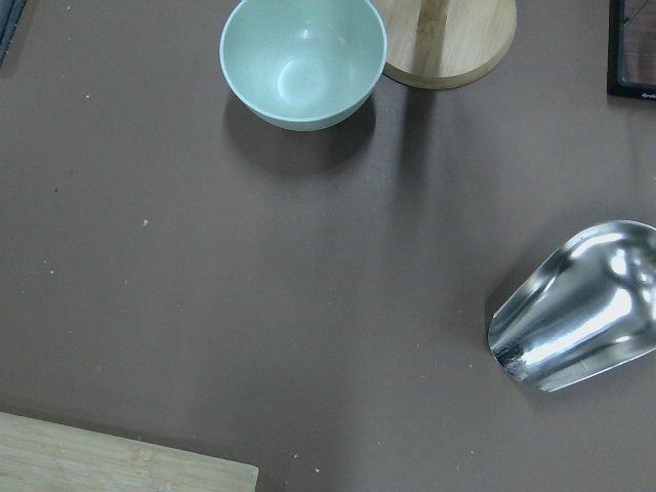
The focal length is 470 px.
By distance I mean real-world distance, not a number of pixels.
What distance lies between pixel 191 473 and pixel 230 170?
0.800 ft

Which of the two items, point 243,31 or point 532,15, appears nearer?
point 243,31

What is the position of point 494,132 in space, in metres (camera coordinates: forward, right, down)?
(0.415, 0.145, -0.098)

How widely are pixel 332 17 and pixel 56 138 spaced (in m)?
0.27

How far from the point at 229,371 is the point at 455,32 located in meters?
0.35

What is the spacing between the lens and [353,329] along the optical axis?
38.2 cm

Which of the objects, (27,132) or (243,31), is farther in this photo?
(27,132)

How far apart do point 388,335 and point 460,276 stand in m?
0.08

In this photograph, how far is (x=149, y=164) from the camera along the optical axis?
1.384 ft

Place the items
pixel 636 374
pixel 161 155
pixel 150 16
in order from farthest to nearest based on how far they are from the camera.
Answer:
pixel 150 16 → pixel 161 155 → pixel 636 374

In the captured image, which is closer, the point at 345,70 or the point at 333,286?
the point at 333,286

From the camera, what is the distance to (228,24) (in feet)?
1.26

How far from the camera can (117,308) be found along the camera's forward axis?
39.4 centimetres

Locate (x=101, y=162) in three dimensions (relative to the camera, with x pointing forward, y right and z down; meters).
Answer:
(0.424, -0.203, -0.073)

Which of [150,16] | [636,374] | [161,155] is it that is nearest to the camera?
[636,374]

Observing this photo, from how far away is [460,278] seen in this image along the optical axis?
388 millimetres

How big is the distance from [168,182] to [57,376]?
0.18 metres

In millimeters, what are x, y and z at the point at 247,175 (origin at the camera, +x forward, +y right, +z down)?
(416, -72, -60)

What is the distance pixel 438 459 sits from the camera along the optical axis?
0.36 meters

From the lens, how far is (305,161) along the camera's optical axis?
0.42 metres

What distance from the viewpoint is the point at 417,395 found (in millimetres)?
368

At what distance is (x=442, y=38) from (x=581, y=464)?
0.37m

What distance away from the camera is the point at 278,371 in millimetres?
377
